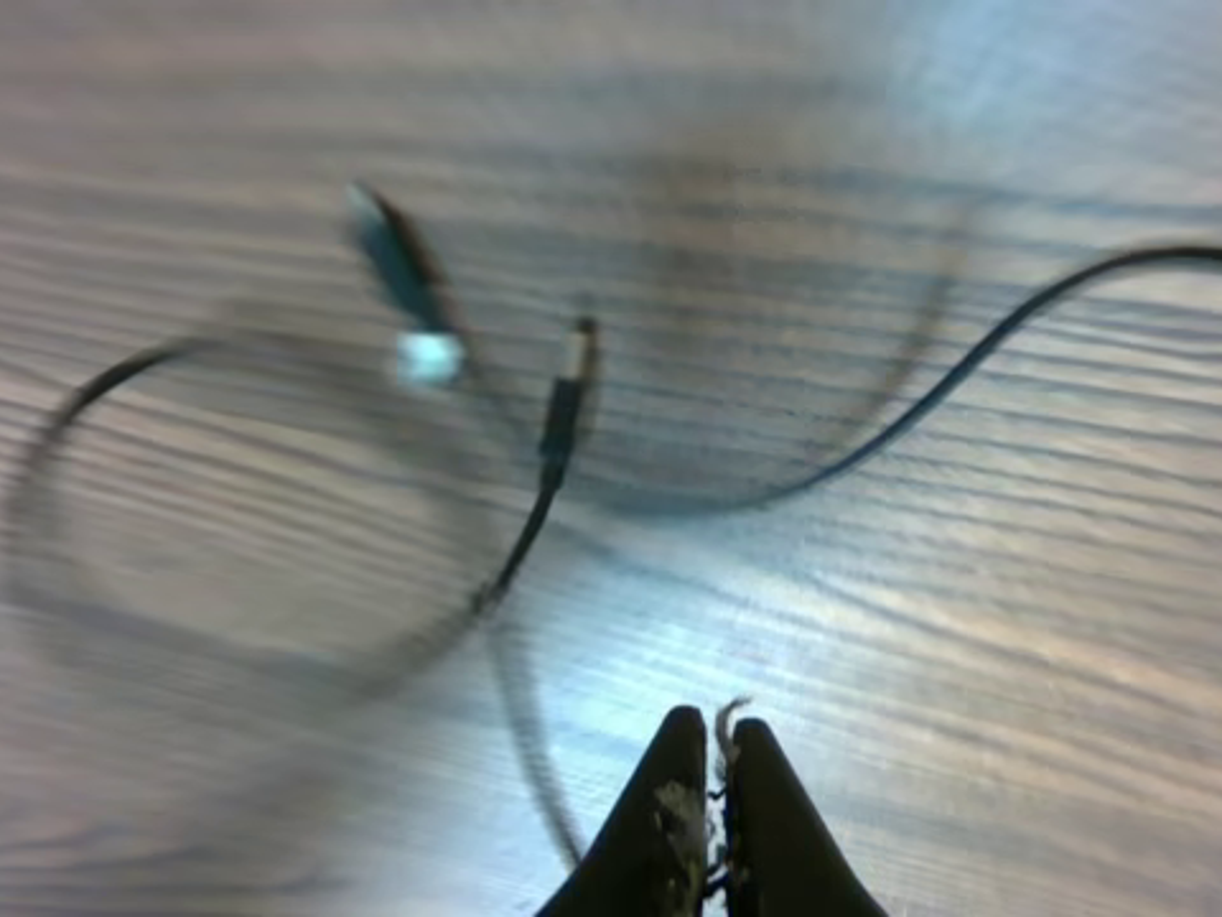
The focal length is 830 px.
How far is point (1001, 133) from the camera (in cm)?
17.8
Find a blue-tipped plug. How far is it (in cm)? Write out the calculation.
Position in the image: (426, 345)
Endpoints: (379, 195), (436, 385)
Apparent size = √((436 - 379)² + (385 - 195)²) = 198 px
Real size ≈ 4.6 cm
Distance = focal length · real size / apparent size = 830 · 4.6 / 198 = 19.3 cm
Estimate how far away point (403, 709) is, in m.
0.25
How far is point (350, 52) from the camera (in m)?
0.18
